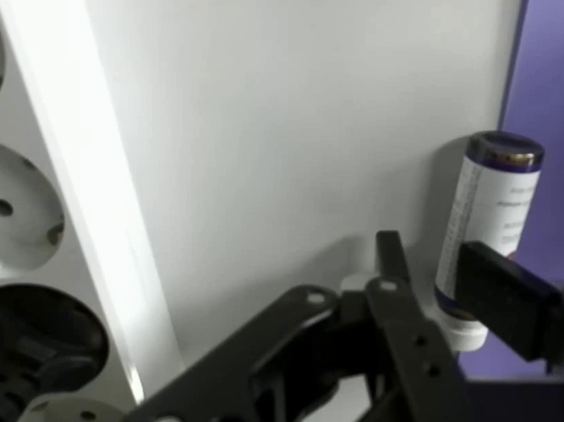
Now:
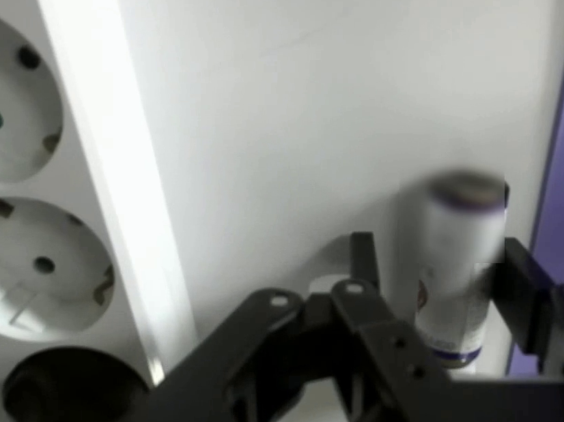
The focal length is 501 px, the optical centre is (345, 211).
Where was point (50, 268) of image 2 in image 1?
[9, 211]
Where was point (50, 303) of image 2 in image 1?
[8, 244]
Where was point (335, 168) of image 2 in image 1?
[290, 120]
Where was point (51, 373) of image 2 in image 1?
[7, 308]
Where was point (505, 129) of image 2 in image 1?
[458, 84]
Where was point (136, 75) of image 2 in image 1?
[90, 22]
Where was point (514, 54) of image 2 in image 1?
[466, 7]
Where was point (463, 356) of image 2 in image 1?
hidden
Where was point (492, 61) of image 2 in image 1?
[444, 14]
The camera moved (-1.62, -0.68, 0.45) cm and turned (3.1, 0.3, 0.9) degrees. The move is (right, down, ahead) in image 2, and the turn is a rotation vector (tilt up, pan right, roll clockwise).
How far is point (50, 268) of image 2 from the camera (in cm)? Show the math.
In image 1: (9, 211)
Lens distortion: small
With the camera's turn undone = (9, 211) rotated by (-3.1, -0.3, -0.9) degrees = (5, 244)
Shift in x = 5 - 50 = -45 px
Pixels from centre = 5 - 345 = -340 px
Depth = (focal length * move right - pixels from centre * move ahead) / shift = (501 * (-1.62) - (-340) * 0.45) / (-45) = (-811.62 - (-153)) / (-45) = -658.62 / (-45) = 14.6 cm
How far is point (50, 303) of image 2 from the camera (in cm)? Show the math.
In image 1: (8, 244)
Lens distortion: small
With the camera's turn undone = (8, 244) rotated by (-3.1, -0.3, -0.9) degrees = (3, 277)
Shift in x = 3 - 50 = -47 px
Pixels from centre = 3 - 345 = -342 px
Depth = (focal length * move right - pixels from centre * move ahead) / shift = (501 * (-1.62) - (-342) * 0.45) / (-47) = (-811.62 - (-153.9)) / (-47) = -657.72 / (-47) = 14.0 cm
